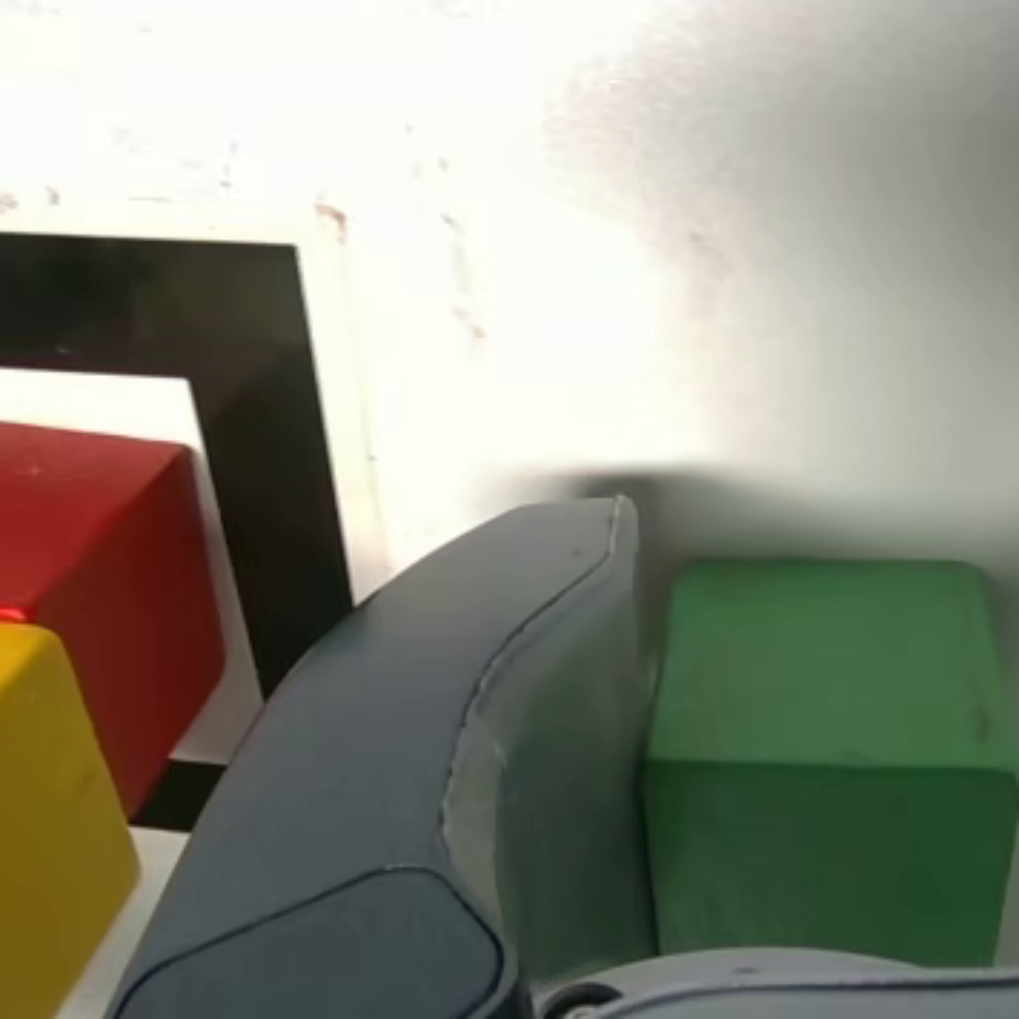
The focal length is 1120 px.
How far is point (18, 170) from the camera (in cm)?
13.3
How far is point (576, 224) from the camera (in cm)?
12.8
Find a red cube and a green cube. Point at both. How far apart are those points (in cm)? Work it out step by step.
Red cube: pixel (1, 539), depth ≈ 13.1 cm
Green cube: pixel (828, 754), depth ≈ 11.7 cm
Difference across the image ≈ 9.8 cm
Depth difference = 13.1 - 11.7 = 1.4 cm
Total distance = sqrt(difference across the image^2 + depth difference^2) = sqrt(9.8^2 + 1.4^2) = 9.9 cm
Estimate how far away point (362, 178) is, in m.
0.13
